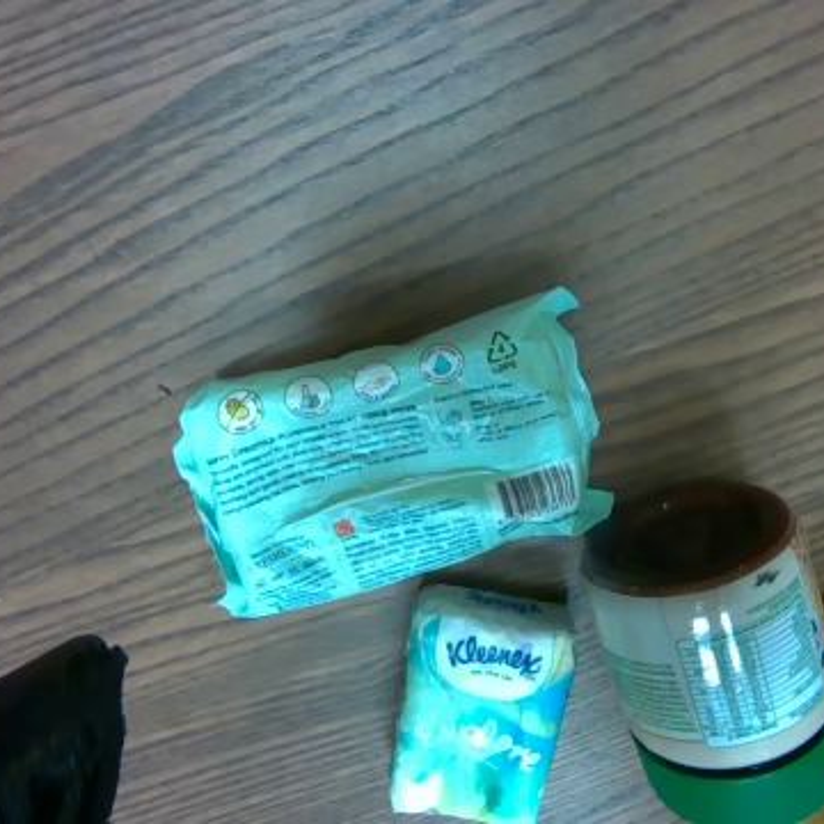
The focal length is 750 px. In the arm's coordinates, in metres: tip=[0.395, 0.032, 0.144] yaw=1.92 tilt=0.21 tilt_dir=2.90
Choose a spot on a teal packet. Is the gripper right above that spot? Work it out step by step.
Teal packet: at (385, 458)
Spot straight below the gripper: (465, 418)
Error right in the picture: about -0.023 m
Error up in the picture: about -0.011 m
Picture right, in the arm's axes = (cos(yaw), sin(yaw)) = (cos(1.92), sin(1.92)) = (-0.342, 0.940)
Picture up, in the arm's axes = (-sin(yaw), cos(yaw)) = (-0.940, -0.342)
Move = error right * picture right + error up * picture up = -0.023 * (-0.342, 0.940) + (-0.011) * (-0.940, -0.342) = (0.018, -0.018) m
New position = tip + move = (0.395, 0.032) + (0.018, -0.018) = (0.413, 0.014) m
Length of the move = sqrt(0.018^2 + (-0.018)^2) = 0.025 m
Lined up (within 0.02 m)? 0.025 >= 0.02, so no
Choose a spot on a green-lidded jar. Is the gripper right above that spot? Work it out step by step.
Green-lidded jar: at (694, 568)
Spot straight below the gripper: (465, 418)
Error right in the picture: about 0.060 m
Error up in the picture: about -0.035 m
Picture right, in the arm's axes = (cos(yaw), sin(yaw)) = (cos(1.92), sin(1.92)) = (-0.342, 0.940)
Picture up, in the arm's axes = (-sin(yaw), cos(yaw)) = (-0.940, -0.342)
Move = error right * picture right + error up * picture up = 0.060 * (-0.342, 0.940) + (-0.035) * (-0.940, -0.342) = (0.012, 0.068) m
New position = tip + move = (0.395, 0.032) + (0.012, 0.068) = (0.407, 0.100) m
Length of the move = sqrt(0.012^2 + 0.068^2) = 0.069 m
Lined up (within 0.02 m)? 0.069 >= 0.02, so no
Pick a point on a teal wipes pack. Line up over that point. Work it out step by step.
Teal wipes pack: at (490, 653)
Spot straight below the gripper: (465, 418)
Error right in the picture: about 0.006 m
Error up in the picture: about -0.075 m
Picture right, in the arm's axes = (cos(yaw), sin(yaw)) = (cos(1.92), sin(1.92)) = (-0.342, 0.940)
Picture up, in the arm's axes = (-sin(yaw), cos(yaw)) = (-0.940, -0.342)
Move = error right * picture right + error up * picture up = 0.006 * (-0.342, 0.940) + (-0.075) * (-0.940, -0.342) = (0.068, 0.031) m
New position = tip + move = (0.395, 0.032) + (0.068, 0.031) = (0.463, 0.063) m
Length of the move = sqrt(0.068^2 + 0.031^2) = 0.075 m
Lined up before moving (within 0.02 m)? 0.075 >= 0.02, so no
